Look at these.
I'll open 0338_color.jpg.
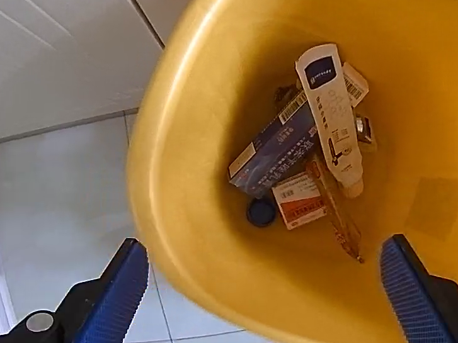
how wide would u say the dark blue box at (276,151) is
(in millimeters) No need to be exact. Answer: 49 mm
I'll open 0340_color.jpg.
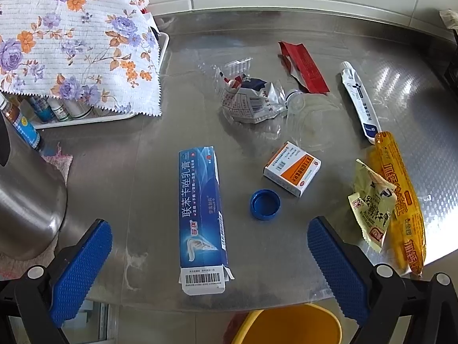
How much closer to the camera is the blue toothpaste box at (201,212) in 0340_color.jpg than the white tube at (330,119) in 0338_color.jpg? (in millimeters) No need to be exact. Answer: 111 mm
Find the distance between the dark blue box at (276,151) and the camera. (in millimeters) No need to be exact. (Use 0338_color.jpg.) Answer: 354 mm
